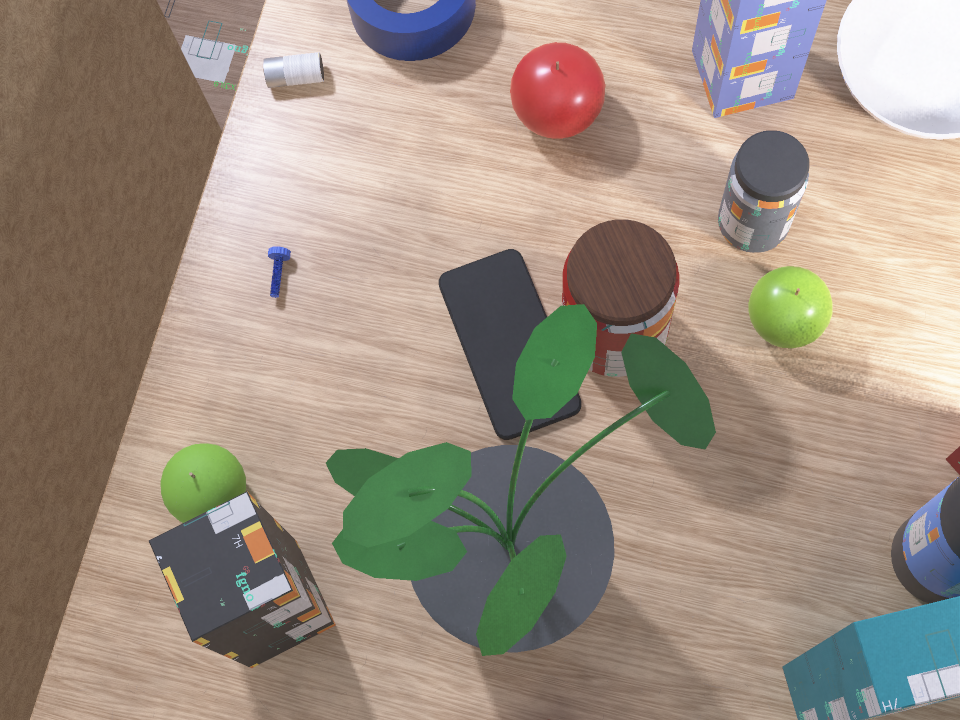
Q1. Depth reading at the jar @ (622, 286)? (Unit: centimetres) Leave out the unit.
A1. 104.1

Q2. Give the depth of the box @ (241, 582) relative to the camera. (Unit: centimetres) Leave out the unit.
A2. 93.6

Q3. Give me the difference in range between the spot at pixel (74, 481) and the spot at pixel (536, 97), the first being farther. (Unit: centimetres) Leave out the unit.
A3. 51.4

